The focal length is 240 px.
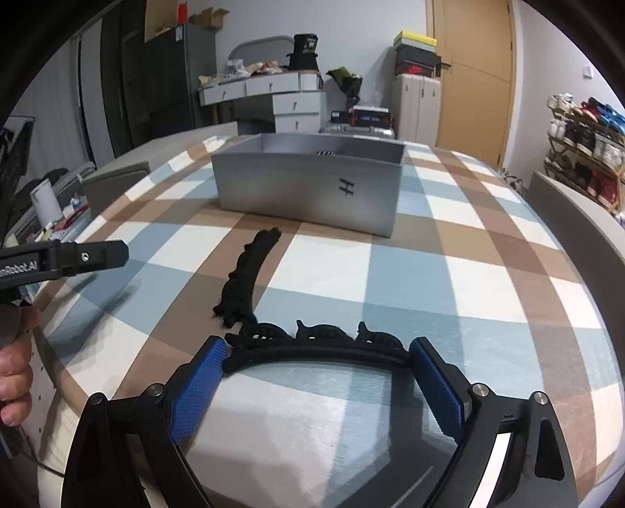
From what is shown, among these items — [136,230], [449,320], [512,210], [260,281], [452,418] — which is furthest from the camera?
[512,210]

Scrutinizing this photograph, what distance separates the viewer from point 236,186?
21.3cm

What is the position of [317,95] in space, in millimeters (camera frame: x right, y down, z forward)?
(-12, -1194, 1315)

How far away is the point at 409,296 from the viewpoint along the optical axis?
14.7 centimetres

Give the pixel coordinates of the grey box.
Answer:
[308,187]

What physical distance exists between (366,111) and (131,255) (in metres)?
1.424

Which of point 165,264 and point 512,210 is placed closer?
point 165,264

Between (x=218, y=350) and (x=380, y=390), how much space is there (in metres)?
0.079

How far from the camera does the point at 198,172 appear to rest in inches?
14.20

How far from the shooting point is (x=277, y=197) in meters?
0.207

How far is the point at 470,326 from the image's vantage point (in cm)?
12.6

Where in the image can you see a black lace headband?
[312,344]

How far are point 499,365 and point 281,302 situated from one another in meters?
0.140

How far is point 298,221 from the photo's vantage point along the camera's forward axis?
21.6 cm

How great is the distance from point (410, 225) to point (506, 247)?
0.354 feet

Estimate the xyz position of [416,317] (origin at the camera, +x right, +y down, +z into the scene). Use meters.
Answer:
(0.058, 0.028, 0.134)

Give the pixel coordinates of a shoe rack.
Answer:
(582, 148)

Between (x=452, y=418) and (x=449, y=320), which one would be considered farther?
(x=449, y=320)

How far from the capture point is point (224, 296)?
5.57 inches

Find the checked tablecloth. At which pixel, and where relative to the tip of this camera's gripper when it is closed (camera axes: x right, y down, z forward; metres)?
(390, 273), offset (0.049, -0.035, 0.034)

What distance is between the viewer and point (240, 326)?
0.132 m
